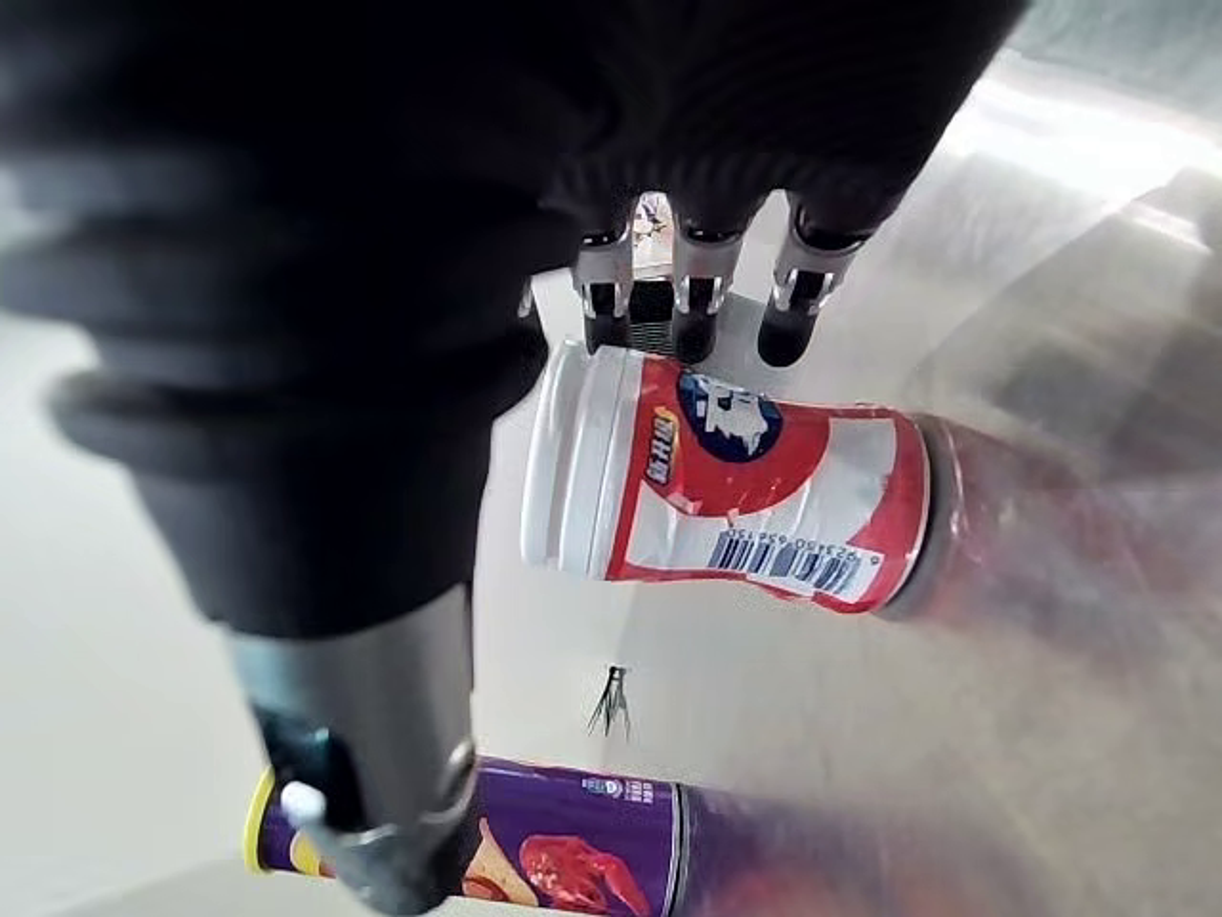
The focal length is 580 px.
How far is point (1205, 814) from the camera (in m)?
0.087
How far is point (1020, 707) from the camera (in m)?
0.127
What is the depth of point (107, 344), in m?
0.047
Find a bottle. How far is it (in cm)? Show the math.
Position in the image: (669, 472)
Edge pixels: (712, 577), (745, 393)
Apparent size = √((745 − 712)² + (577 − 393)²) = 187 px
Actual size ≈ 5.4 cm
Depth = focal length × actual size ÷ apparent size = 580 × 5.4 ÷ 187 = 16.7 cm
